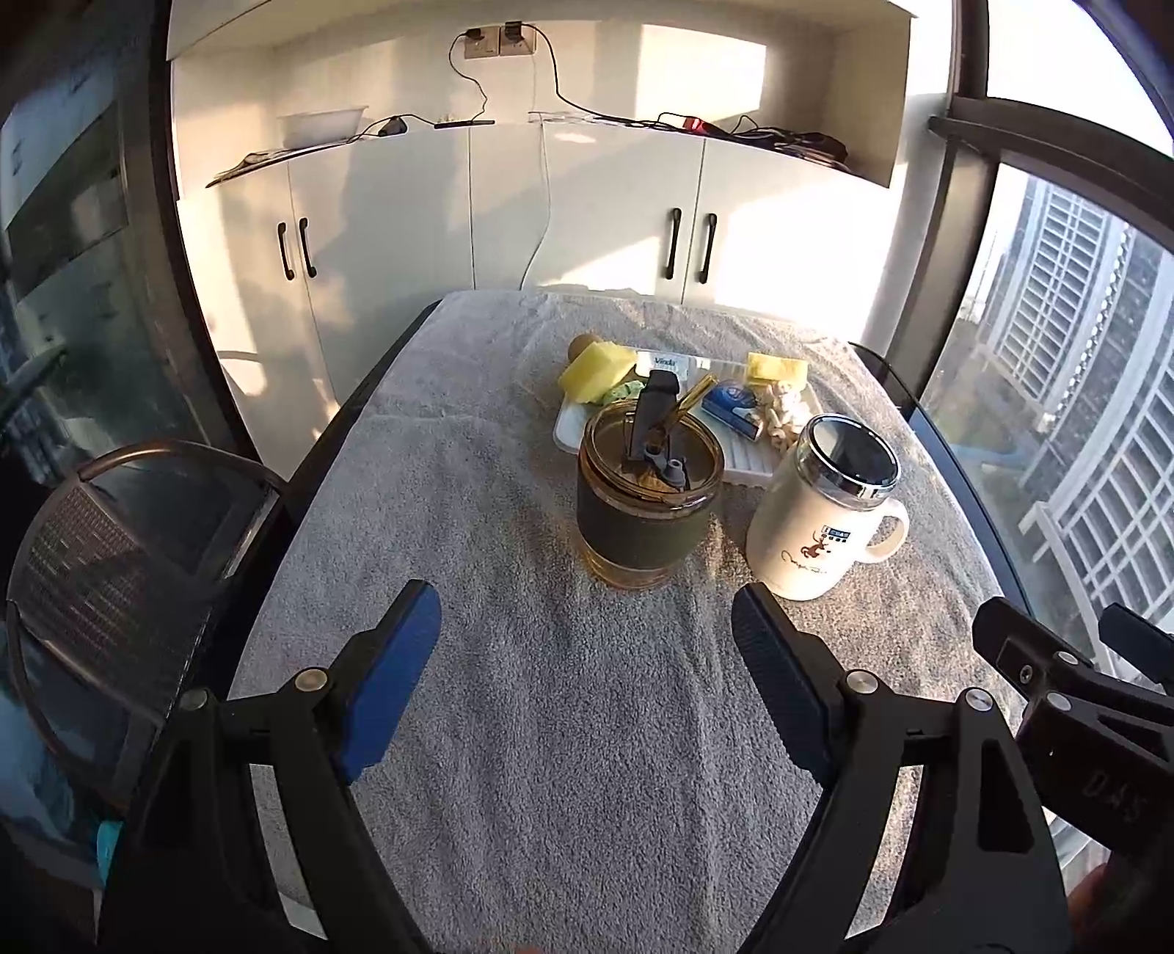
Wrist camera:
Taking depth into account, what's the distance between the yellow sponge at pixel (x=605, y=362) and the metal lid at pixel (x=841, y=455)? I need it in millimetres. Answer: 212 millimetres.
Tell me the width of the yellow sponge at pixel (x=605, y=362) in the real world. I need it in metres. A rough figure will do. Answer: 0.04 metres.
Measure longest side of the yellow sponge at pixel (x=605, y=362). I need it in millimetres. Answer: 67 millimetres.
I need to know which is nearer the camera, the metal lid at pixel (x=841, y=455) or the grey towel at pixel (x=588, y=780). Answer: The grey towel.
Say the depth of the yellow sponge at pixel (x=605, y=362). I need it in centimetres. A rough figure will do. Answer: 38 centimetres.
